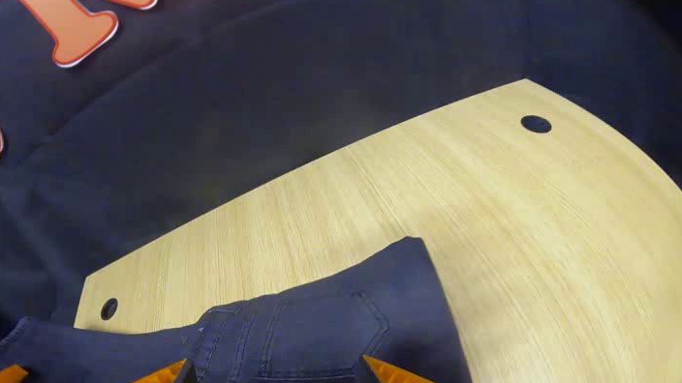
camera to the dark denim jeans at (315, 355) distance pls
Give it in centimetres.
around 23.5cm

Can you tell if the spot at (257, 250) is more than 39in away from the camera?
nope

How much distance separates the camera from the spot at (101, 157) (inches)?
around 17.1in

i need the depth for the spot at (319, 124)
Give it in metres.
around 0.520m

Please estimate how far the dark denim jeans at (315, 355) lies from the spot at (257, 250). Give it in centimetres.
around 23.8cm

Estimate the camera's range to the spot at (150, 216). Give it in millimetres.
around 567mm

